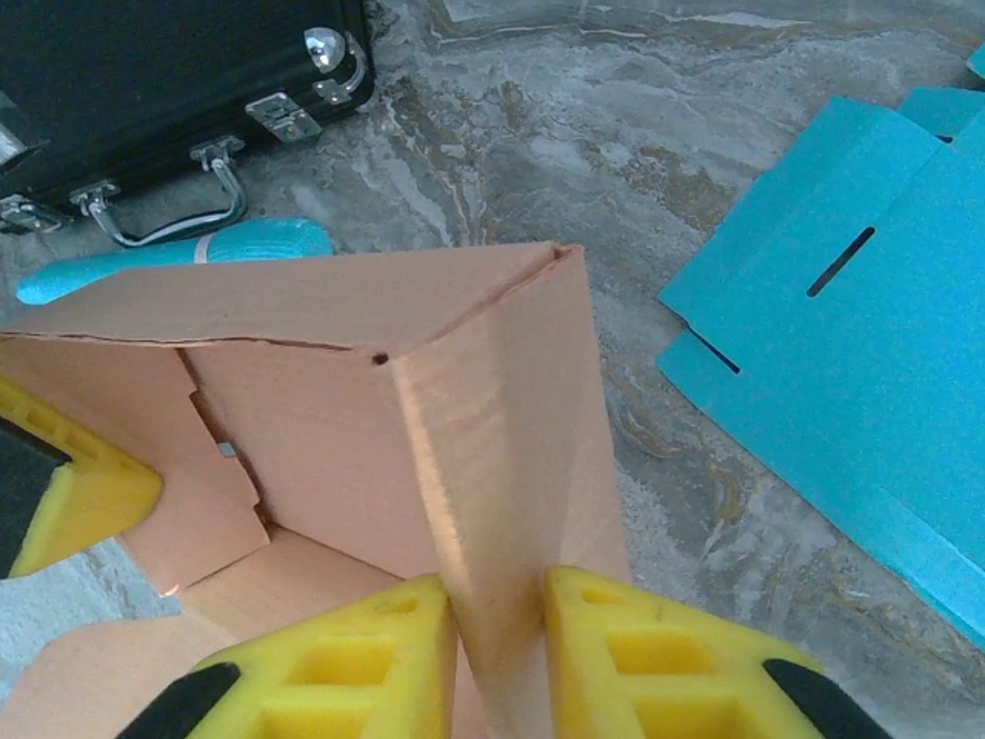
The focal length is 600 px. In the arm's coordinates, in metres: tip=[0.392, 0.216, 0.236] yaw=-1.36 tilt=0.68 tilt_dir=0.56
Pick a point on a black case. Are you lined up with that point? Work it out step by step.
Black case: at (139, 77)
Where the gripper would land if it went straight down: (501, 597)
Offset right in the image ≈ -0.244 m
Offset up in the image ≈ 0.246 m
Image right, in the arm's axes = (cos(yaw), sin(yaw)) = (cos(-1.36), sin(-1.36)) = (0.209, -0.978)
Image up, in the arm's axes = (-sin(yaw), cos(yaw)) = (0.978, 0.209)
Move = offset right × image right + offset up × image up = -0.244 × (0.209, -0.978) + 0.246 × (0.978, 0.209) = (0.190, 0.290) m
New position = tip + move = (0.392, 0.216) + (0.190, 0.290) = (0.582, 0.506) m
Distance to move = √(0.190² + 0.290²) = 0.347 m
Lined up (within 0.02 m)? 0.347 ≥ 0.02, so no
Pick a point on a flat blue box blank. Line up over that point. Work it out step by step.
Flat blue box blank: at (839, 354)
Where the gripper would land if it went straight down: (501, 597)
Offset right in the image ≈ 0.102 m
Offset up in the image ≈ 0.070 m
Image right, in the arm's axes = (cos(yaw), sin(yaw)) = (cos(-1.36), sin(-1.36)) = (0.209, -0.978)
Image up, in the arm's axes = (-sin(yaw), cos(yaw)) = (0.978, 0.209)
Move = offset right × image right + offset up × image up = 0.102 × (0.209, -0.978) + 0.070 × (0.978, 0.209) = (0.090, -0.085) m
New position = tip + move = (0.392, 0.216) + (0.090, -0.085) = (0.482, 0.131) m
Distance to move = √(0.090² + (-0.085)²) = 0.124 m
Lined up to begin with (within 0.02 m)? 0.124 ≥ 0.02, so no
